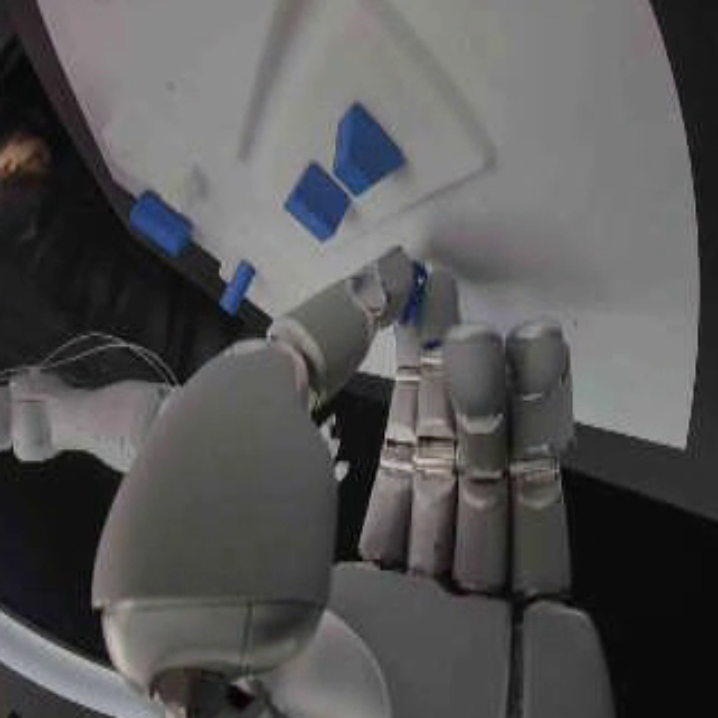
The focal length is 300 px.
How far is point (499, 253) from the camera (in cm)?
10.4
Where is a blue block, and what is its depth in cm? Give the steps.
Position in the image: (365, 155)
Edge pixels: (338, 126), (381, 177)
Apparent size = √((381 − 338)² + (177 − 126)²) = 67 px
Physical size ≈ 1.8 cm
Depth = focal length × physical size / apparent size = 300 × 1.8 / 67 = 8.1 cm
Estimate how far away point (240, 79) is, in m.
0.08
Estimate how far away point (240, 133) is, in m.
0.11
